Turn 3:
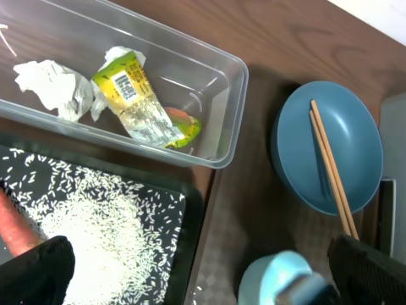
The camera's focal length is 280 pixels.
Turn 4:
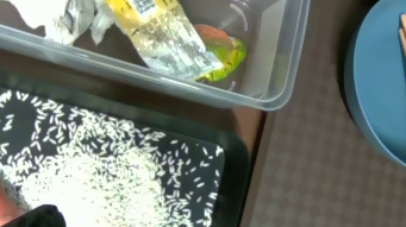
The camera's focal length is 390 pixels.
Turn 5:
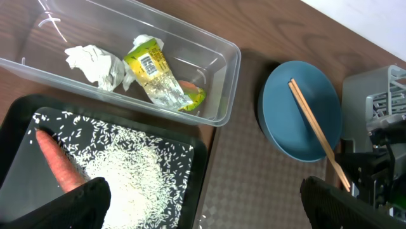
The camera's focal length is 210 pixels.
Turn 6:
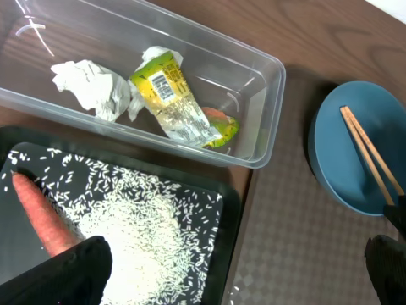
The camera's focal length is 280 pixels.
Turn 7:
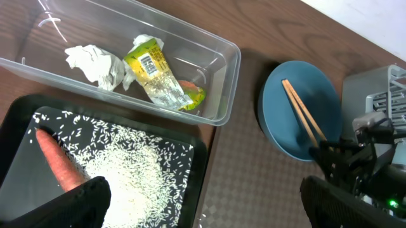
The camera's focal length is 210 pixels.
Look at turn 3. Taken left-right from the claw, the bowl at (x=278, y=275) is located 9 centimeters right.
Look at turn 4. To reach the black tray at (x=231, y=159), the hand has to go left.
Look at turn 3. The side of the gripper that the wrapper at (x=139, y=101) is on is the left.
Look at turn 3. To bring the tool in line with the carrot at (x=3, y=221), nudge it left.
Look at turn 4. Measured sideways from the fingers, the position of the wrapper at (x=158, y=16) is 7 centimeters left.
